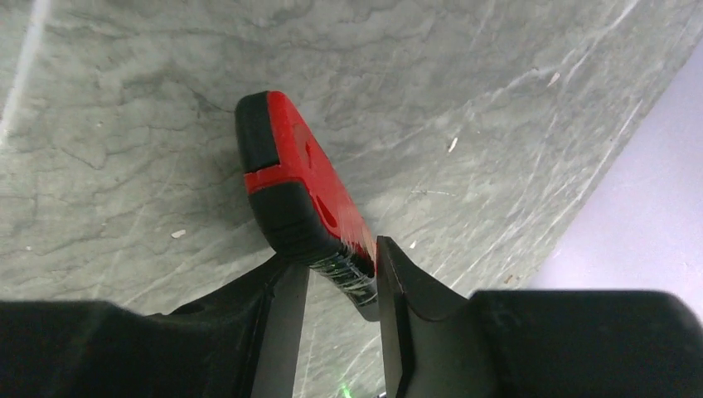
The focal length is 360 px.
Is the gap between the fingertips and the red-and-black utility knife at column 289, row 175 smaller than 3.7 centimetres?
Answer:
No
